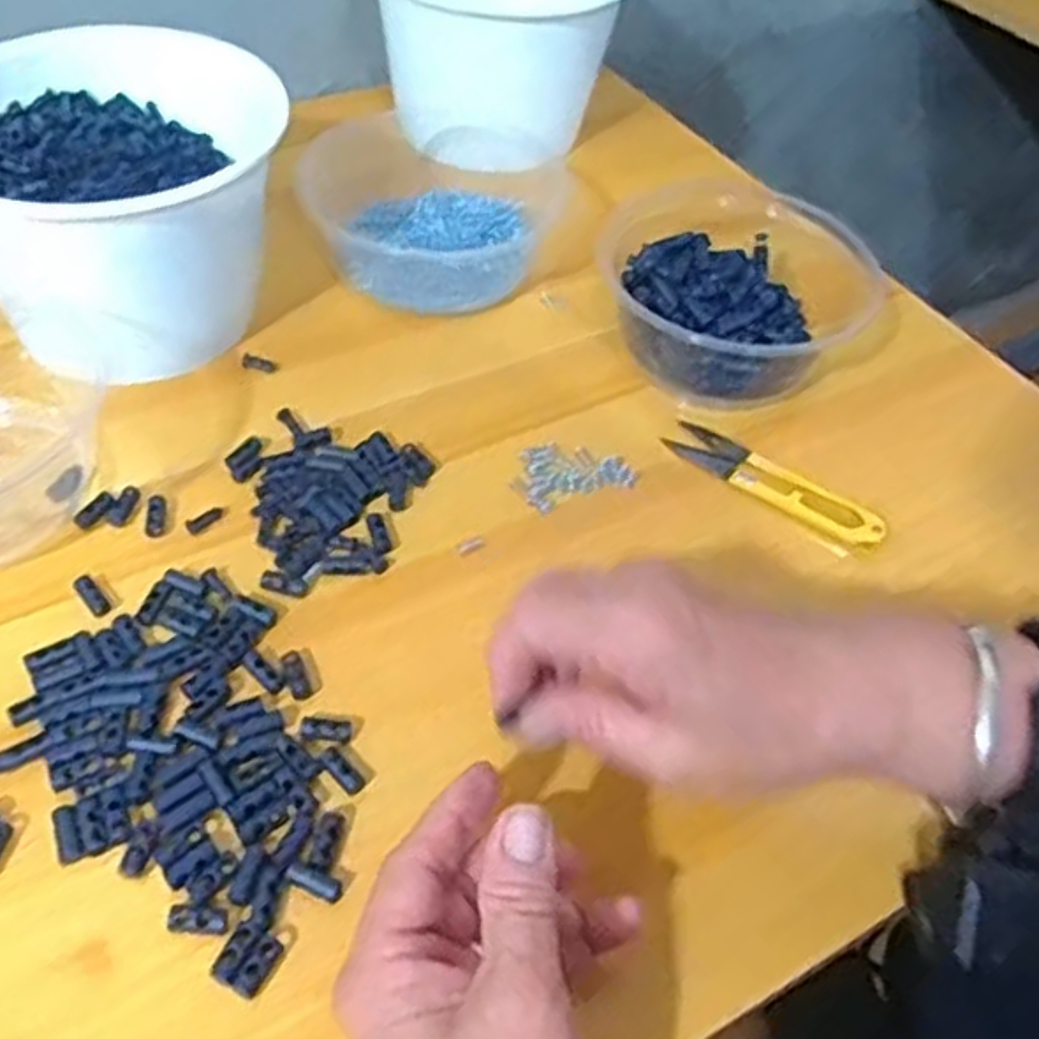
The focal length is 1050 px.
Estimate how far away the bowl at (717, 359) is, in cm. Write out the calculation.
Edge pixels: (605, 278), (885, 278)
Physical size ≈ 14.3 cm
Size in pixels = 885 - 605 = 280 px
Depth = focal length · physical size / size in pixels = 1050 · 14.3 / 280 = 53.6 cm
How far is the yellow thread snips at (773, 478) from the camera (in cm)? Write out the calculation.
Edge pixels: (678, 425), (886, 538)
Physical size ≈ 10.6 cm
Size in pixels = √((886 - 678)² + (538 - 425)²) = 237 px
Depth = focal length · physical size / size in pixels = 1050 · 10.6 / 237 = 47.0 cm
